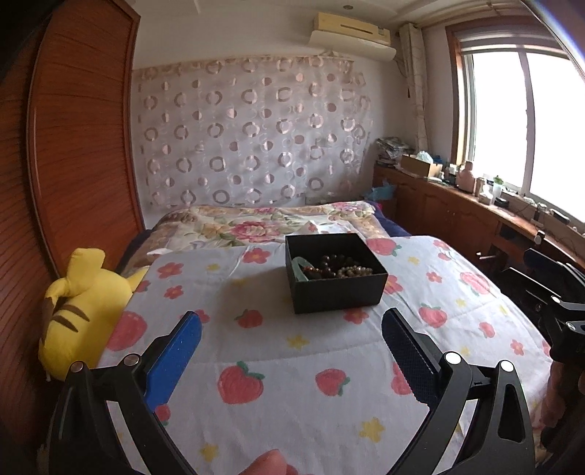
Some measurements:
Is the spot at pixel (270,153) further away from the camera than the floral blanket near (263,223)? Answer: yes
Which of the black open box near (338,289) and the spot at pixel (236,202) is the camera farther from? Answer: The spot at pixel (236,202) is the more distant one.
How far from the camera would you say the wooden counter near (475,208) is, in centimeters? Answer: Maybe 105.4 centimeters.
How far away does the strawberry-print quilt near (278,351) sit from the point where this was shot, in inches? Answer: It's roughly 9.4 inches from the lens.
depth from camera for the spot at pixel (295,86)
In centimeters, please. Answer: The spot at pixel (295,86) sits about 167.1 centimeters away.
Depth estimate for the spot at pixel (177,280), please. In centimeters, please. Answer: 35.3 centimeters.
